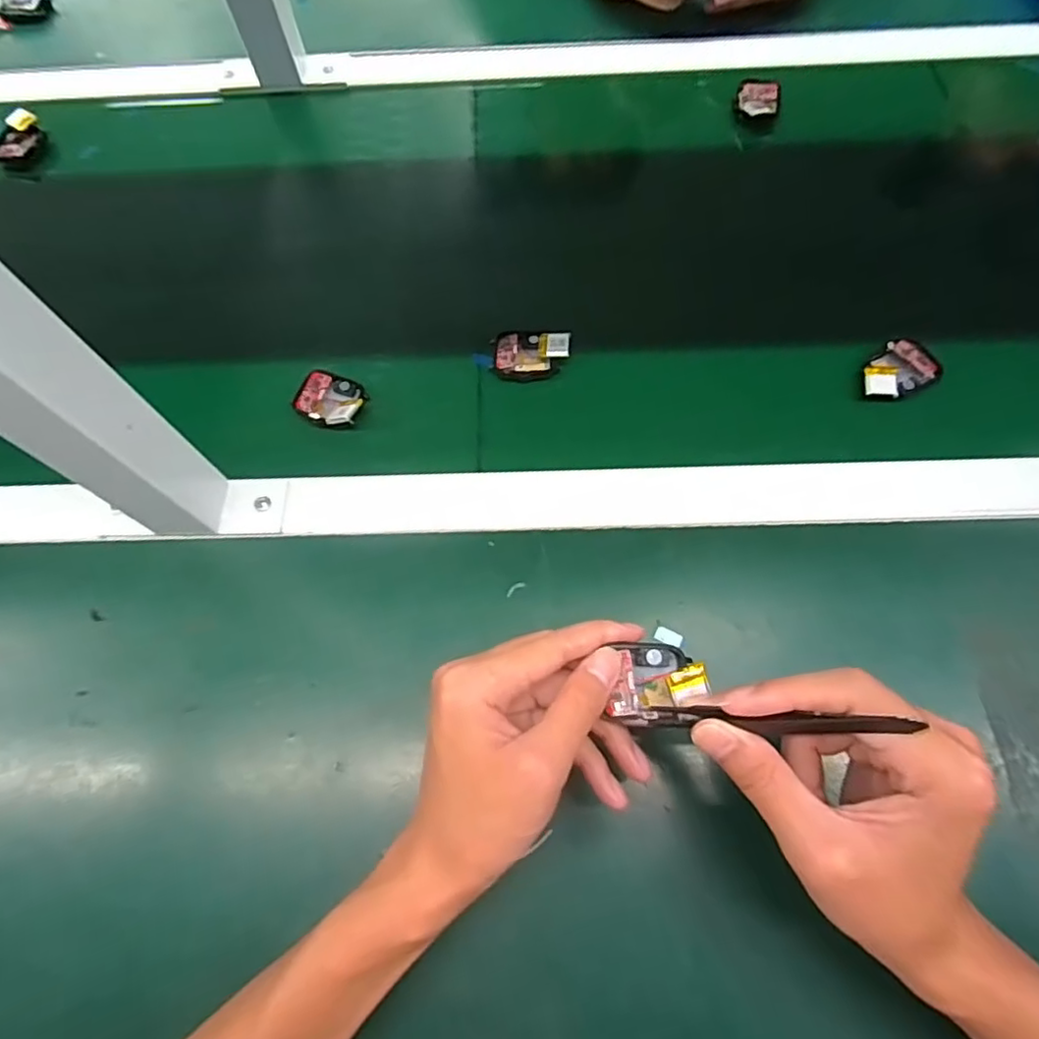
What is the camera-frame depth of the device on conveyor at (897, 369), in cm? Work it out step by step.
Edges: (862, 371), (943, 371)
Actual size across the line of sight: about 5.5 cm
Size in the image = 943 - 862 = 81 px
Focal length: about 620 px
Distance from the camera = focal length * actual size / size in the image = 620 * 5.5 / 81 = 42.1 cm
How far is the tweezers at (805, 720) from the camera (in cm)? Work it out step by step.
Edges: (656, 715), (924, 730)
Actual size across the line of sight: about 10.9 cm
Size in the image = sqrt((924 - 656)^2 + (730 - 715)^2) = 268 px
Distance from the camera = focal length * actual size / size in the image = 620 * 10.9 / 268 = 25.2 cm
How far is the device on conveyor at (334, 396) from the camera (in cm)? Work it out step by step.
Edges: (301, 385), (359, 415)
Actual size across the line of sight: about 4.6 cm
Size in the image = sqrt((359 - 301)^2 + (415 - 385)^2) = 65 px
Distance from the camera = focal length * actual size / size in the image = 620 * 4.6 / 65 = 43.9 cm
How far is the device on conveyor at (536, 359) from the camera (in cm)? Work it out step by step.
Edges: (492, 354), (570, 355)
Actual size across the line of sight: about 5.6 cm
Size in the image = sqrt((570 - 492)^2 + (355 - 354)^2) = 78 px
Distance from the camera = focal length * actual size / size in the image = 620 * 5.6 / 78 = 44.5 cm
